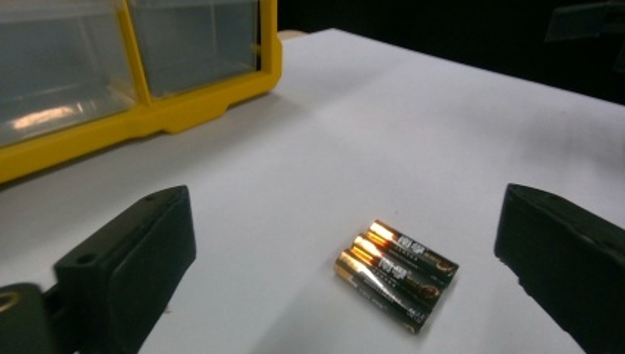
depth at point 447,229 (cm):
20.0
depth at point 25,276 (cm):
14.8
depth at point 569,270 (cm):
6.8
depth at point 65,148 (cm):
20.3
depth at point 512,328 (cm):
15.1
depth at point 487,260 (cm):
18.3
